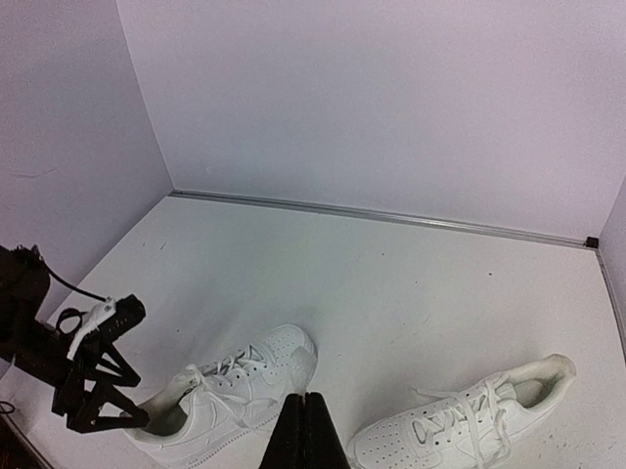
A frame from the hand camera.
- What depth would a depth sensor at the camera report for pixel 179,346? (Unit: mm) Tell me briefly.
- Close to 518 mm.
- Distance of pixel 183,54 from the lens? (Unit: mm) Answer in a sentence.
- It's about 682 mm away.
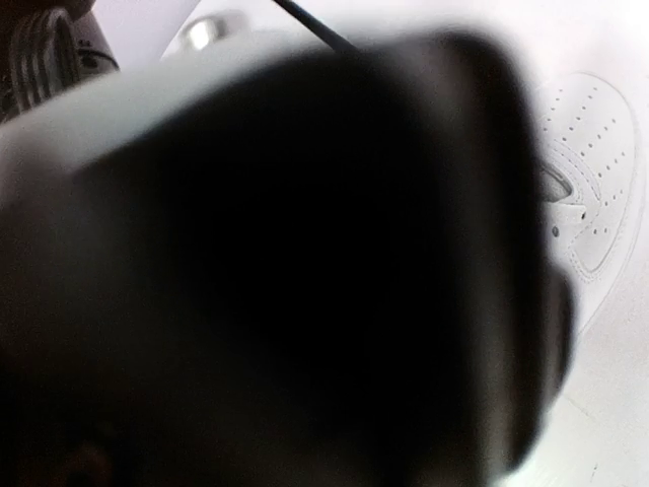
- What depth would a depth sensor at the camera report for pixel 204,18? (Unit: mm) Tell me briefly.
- Close to 444 mm.
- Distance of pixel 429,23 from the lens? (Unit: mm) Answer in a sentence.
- It's about 231 mm away.
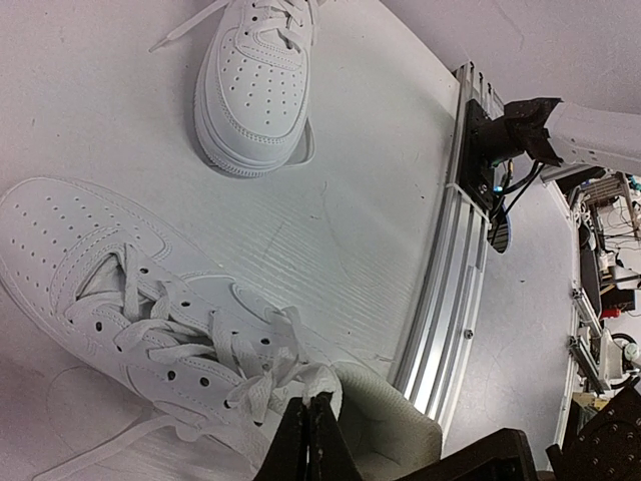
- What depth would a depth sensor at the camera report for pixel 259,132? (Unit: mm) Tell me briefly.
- Close to 220 mm.
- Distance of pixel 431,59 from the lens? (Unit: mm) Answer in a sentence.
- It's about 490 mm away.
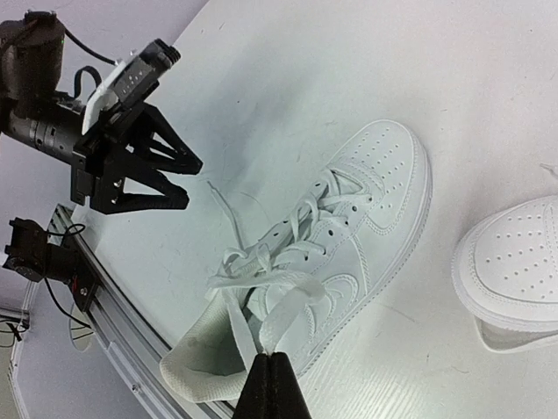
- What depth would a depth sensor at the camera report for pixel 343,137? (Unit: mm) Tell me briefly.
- Close to 317 mm.
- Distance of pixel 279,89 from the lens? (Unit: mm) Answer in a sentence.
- It's about 391 mm away.
